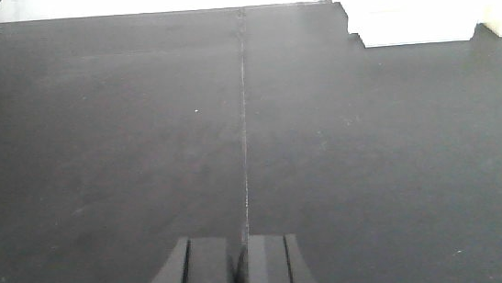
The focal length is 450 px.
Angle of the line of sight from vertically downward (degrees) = 57
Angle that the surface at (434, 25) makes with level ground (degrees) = 70
